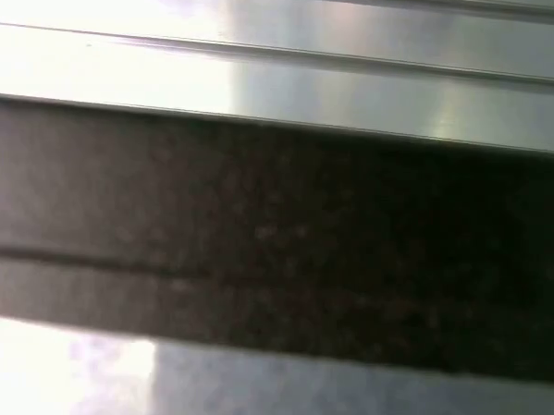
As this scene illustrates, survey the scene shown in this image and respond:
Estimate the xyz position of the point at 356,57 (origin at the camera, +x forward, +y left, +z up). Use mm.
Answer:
(205, -44, 83)

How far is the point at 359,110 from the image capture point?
206mm

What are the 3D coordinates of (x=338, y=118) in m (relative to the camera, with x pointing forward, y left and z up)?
(0.206, -0.034, 0.049)

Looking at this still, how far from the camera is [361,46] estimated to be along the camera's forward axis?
0.20 m

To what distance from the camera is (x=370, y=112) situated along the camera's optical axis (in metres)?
0.20

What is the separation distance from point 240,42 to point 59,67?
0.10 m

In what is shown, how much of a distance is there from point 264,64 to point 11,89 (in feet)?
0.47

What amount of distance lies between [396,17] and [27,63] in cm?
20.9

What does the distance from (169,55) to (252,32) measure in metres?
0.05

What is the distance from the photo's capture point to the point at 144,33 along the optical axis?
0.677ft

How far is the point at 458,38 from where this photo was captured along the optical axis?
20.5 cm

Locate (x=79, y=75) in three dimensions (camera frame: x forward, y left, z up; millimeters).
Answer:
(206, 112, 75)

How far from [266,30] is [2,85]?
0.15m

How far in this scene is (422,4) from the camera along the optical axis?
0.673 ft

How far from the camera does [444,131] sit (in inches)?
8.03

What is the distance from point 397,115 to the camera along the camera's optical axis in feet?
0.67

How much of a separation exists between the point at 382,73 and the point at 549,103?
0.09 metres

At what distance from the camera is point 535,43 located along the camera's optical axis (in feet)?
0.67
